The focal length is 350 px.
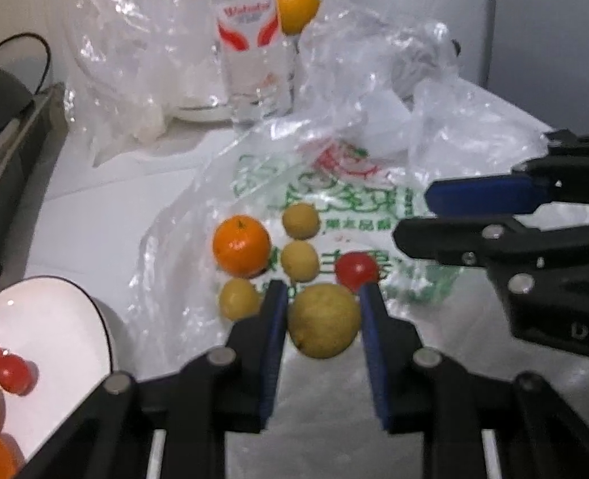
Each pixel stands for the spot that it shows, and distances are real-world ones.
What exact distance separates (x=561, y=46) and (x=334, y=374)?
0.586 metres

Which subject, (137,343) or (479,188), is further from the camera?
(137,343)

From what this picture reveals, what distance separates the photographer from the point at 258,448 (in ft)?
0.503

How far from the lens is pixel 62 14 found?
0.402m

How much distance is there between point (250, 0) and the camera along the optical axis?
23.9 centimetres

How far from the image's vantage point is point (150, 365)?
0.595 ft

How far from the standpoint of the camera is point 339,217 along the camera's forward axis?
266 mm

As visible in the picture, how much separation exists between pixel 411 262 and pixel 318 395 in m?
0.109

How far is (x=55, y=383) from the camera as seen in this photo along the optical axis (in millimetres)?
176

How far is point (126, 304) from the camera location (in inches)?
9.02

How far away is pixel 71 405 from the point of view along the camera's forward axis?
0.544ft

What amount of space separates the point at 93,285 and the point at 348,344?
22.4cm

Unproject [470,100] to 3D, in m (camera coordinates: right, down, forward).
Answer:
(0.158, -0.123, 0.266)

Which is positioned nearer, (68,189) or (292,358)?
(292,358)

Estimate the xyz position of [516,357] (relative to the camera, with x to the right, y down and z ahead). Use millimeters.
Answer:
(124, 71, 162)

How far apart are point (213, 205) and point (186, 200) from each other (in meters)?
0.023

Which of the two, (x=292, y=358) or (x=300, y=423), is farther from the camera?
(x=292, y=358)

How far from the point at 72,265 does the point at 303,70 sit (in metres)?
0.264

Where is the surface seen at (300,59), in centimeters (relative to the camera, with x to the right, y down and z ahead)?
(0.3, -15.2, 26.9)

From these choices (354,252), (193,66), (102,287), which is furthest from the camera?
(193,66)

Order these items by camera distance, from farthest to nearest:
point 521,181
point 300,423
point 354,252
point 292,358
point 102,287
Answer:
point 102,287
point 354,252
point 292,358
point 300,423
point 521,181

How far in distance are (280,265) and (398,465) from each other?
141mm

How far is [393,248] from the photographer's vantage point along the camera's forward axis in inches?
9.40
